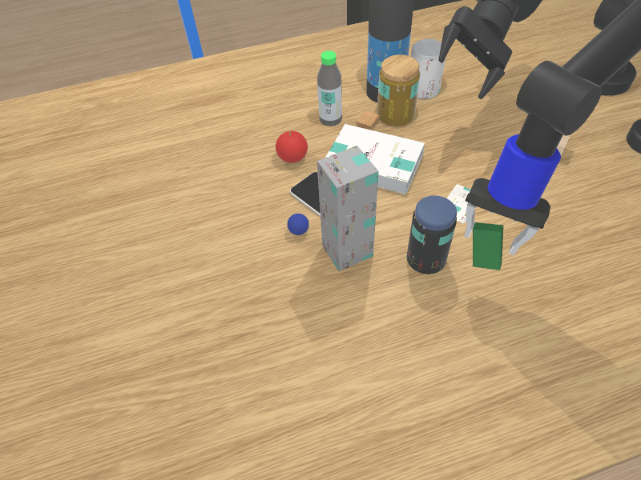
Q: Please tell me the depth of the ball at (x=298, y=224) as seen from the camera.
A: around 0.923 m
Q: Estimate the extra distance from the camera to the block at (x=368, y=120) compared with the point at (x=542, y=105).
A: around 0.495 m
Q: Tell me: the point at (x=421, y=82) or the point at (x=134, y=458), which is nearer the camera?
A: the point at (x=134, y=458)
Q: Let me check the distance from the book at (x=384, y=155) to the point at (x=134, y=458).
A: around 0.678 m
